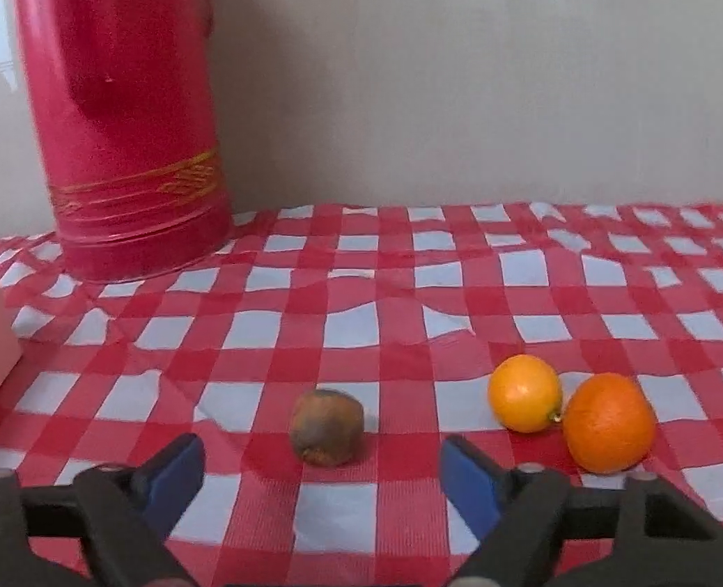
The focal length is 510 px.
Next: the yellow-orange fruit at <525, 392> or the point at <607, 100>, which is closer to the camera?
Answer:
The yellow-orange fruit at <525, 392> is nearer the lens.
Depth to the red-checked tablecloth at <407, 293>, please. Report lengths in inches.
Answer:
I'd say 12 inches.
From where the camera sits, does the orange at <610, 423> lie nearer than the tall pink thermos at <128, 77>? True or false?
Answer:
true
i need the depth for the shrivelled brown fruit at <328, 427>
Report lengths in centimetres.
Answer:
19 centimetres.
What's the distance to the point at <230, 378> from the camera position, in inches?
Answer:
It's about 10 inches away.
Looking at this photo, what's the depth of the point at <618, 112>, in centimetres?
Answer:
Roughly 42 centimetres from the viewpoint.
